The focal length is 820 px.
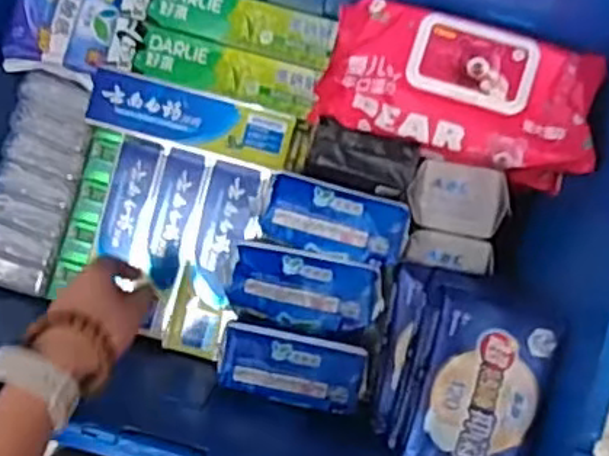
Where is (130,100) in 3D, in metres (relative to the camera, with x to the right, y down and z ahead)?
(-0.162, -0.117, 0.756)

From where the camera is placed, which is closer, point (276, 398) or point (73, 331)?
point (73, 331)

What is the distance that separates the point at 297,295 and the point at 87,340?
255mm

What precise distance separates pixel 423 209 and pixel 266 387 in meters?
0.211

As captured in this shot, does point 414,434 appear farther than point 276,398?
No

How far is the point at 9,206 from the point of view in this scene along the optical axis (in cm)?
84.3

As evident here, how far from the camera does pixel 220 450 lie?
71.5 cm

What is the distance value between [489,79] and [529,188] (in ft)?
0.398

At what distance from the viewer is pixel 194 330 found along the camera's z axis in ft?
2.633

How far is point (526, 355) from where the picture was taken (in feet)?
2.043

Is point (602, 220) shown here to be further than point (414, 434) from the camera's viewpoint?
Yes

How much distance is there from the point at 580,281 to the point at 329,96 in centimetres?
27.0

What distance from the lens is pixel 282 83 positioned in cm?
76.2

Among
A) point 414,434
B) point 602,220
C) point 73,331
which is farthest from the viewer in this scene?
point 602,220

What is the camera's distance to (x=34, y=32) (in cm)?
76.0

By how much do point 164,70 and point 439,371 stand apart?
36.9 cm

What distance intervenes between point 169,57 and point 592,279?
1.391 feet

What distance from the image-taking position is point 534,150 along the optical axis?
2.155 ft

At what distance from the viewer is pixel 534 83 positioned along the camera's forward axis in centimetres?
66.3

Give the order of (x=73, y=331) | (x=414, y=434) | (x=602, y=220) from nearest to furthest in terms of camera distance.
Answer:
(x=73, y=331) → (x=414, y=434) → (x=602, y=220)

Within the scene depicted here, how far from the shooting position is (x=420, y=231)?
749mm

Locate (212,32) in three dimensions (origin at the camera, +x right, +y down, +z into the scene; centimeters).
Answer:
(-8.6, -18.0, 76.2)

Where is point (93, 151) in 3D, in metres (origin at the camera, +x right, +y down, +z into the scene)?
(-0.217, -0.078, 0.835)
